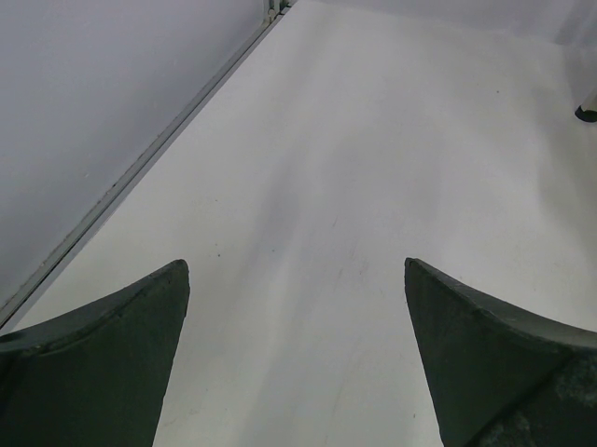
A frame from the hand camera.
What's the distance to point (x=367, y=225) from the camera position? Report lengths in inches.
11.8 inches
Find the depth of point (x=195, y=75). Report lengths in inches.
17.9 inches
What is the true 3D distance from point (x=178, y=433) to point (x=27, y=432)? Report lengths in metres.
0.168 metres
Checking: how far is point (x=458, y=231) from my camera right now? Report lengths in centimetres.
29.8 centimetres
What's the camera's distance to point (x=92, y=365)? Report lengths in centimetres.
8.1 centimetres
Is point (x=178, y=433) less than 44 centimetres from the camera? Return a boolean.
true
